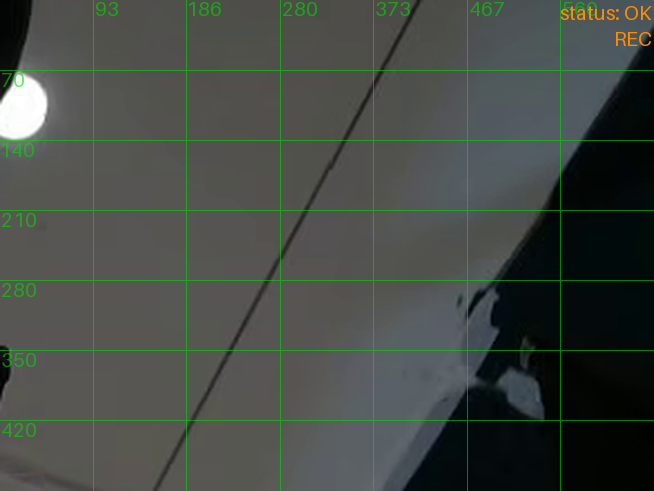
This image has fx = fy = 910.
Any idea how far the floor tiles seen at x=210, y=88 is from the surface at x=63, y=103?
I'd say 10 cm.
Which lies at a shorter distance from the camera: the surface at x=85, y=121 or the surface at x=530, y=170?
The surface at x=85, y=121 is closest.
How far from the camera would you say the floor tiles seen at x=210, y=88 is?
Maybe 60 cm.
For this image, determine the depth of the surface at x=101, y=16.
56 cm.
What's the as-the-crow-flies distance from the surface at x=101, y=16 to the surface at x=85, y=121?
About 7 cm, straight-line.
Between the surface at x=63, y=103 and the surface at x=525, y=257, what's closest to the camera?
the surface at x=63, y=103
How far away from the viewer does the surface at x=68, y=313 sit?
63 cm.
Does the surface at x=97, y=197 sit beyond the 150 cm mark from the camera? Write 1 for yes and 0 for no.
0
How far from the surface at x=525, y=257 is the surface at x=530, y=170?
Straight line: 7 cm.
